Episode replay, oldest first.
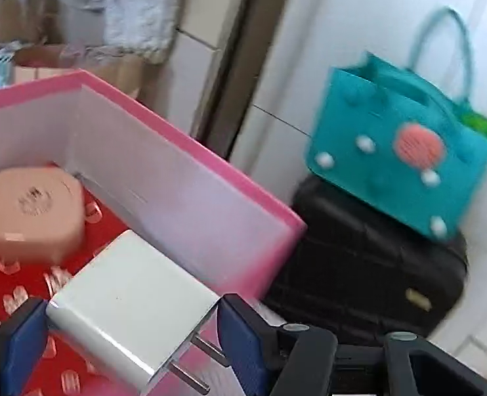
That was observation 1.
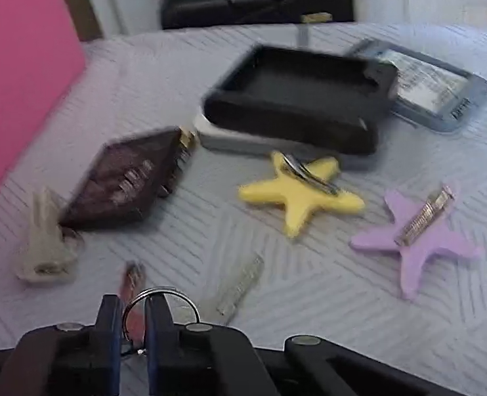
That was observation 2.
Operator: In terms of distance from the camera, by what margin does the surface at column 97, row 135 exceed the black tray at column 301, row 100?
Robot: 5.2 cm
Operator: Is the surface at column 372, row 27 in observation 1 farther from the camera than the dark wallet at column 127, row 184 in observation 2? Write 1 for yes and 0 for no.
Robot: 1
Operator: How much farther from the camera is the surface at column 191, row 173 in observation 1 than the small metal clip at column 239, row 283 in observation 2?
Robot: 14.1 cm
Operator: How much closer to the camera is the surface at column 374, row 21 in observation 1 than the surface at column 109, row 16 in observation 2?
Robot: 17.1 cm
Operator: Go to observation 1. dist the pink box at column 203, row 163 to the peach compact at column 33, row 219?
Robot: 12.2 cm
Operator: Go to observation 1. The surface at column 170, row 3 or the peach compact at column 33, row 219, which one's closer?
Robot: The peach compact at column 33, row 219
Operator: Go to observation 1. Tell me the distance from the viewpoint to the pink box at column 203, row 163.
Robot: 32.6 cm
